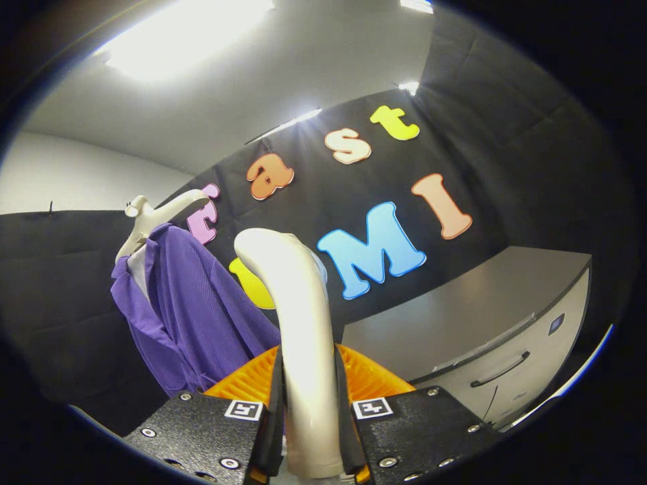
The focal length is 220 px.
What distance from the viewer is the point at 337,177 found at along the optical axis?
883mm

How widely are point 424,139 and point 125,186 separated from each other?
2417 millimetres

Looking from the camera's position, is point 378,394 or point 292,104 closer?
point 378,394

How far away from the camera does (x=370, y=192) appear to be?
32.72 inches

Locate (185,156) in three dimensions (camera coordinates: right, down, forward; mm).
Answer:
(-1772, -1322, 2271)

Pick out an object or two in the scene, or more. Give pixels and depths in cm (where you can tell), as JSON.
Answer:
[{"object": "white hanger", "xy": [155, 216]}, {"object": "bright ceiling light", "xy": [172, 40]}, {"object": "grey cabinet", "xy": [474, 337], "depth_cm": 24.0}, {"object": "drawer handle", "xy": [499, 370]}, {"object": "garment steamer", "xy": [300, 316], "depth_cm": 11.7}, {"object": "purple garment", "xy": [192, 316], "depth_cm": 30.9}]

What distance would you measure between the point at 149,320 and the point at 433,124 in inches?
48.38

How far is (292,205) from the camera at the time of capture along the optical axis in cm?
92.6

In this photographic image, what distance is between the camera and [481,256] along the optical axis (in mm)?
678

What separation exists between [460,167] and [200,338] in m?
1.024

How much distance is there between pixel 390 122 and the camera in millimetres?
844

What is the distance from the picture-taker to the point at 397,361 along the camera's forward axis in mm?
288

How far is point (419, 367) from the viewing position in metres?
0.246

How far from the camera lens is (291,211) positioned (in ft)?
3.023

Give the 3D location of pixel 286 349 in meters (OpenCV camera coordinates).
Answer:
(-0.019, 0.068, 0.108)

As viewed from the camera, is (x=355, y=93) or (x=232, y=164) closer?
(x=232, y=164)

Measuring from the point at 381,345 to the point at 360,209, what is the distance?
59.9 cm

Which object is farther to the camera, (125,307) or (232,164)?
(232,164)
